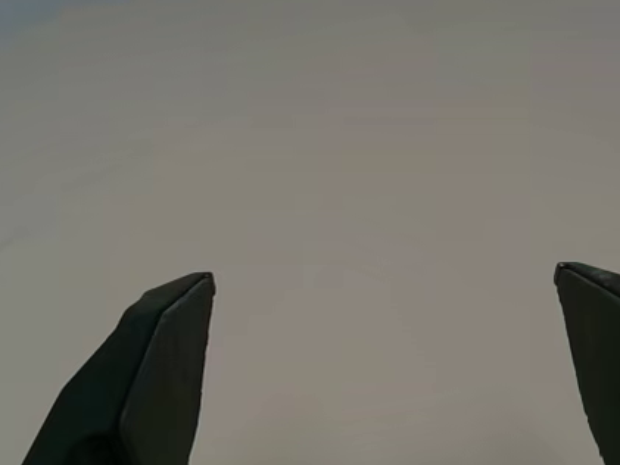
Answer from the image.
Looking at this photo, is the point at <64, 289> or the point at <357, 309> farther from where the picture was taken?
the point at <64, 289>

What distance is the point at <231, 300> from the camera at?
31.0 cm

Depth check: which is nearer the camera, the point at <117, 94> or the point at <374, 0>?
the point at <117, 94>

